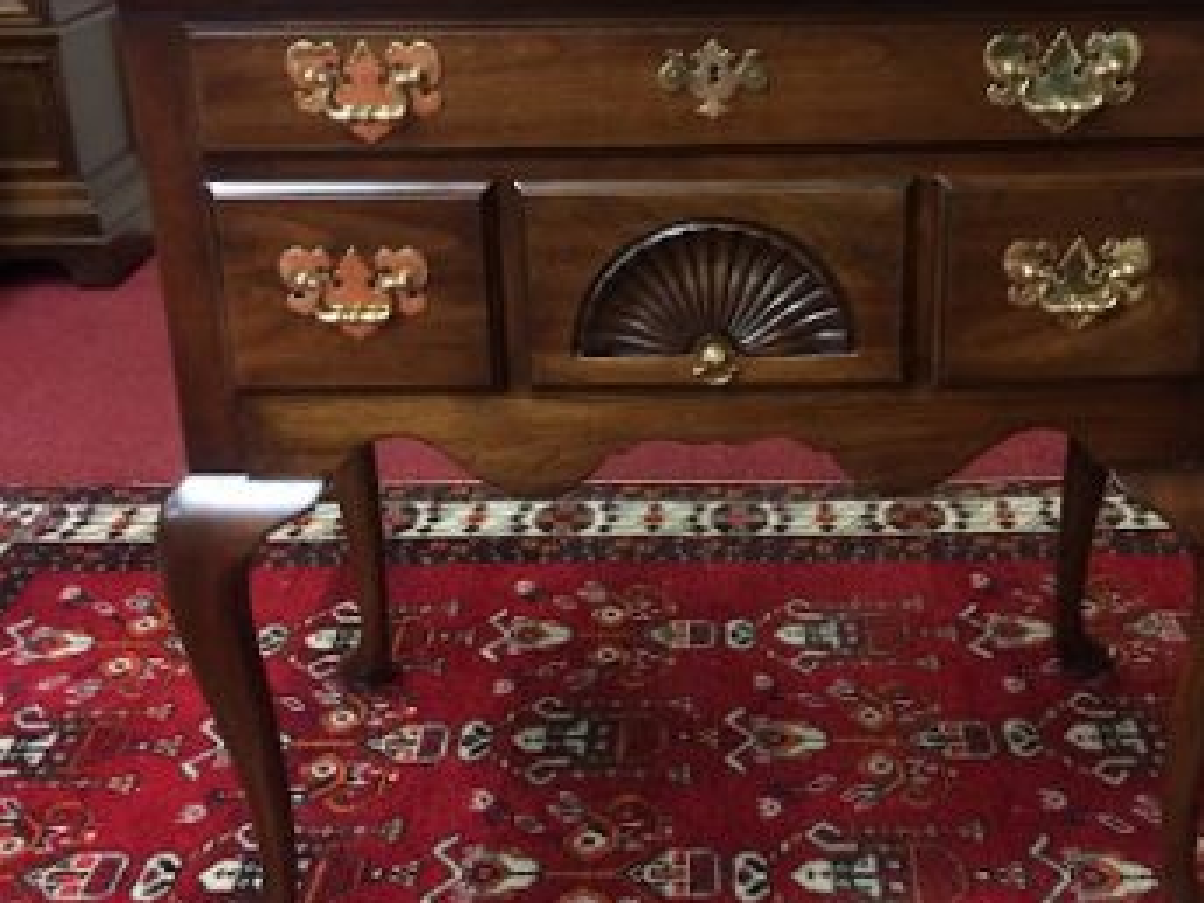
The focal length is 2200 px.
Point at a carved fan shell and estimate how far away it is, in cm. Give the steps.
Position in the image: (712, 295)
Edges: (589, 295), (841, 302)
Size in pixels = √((841 - 589)² + (302 - 295)²) = 252 px
Real size ≈ 16.4 cm
Distance from the camera = focal length · real size / size in pixels = 2200 · 16.4 / 252 = 143.2 cm
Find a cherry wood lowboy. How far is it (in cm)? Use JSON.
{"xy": [715, 222], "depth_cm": 139.5}
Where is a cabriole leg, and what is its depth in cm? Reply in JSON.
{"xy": [239, 680], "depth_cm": 149.4}
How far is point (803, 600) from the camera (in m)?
2.064
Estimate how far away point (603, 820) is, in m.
1.732
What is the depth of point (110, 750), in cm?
182.2
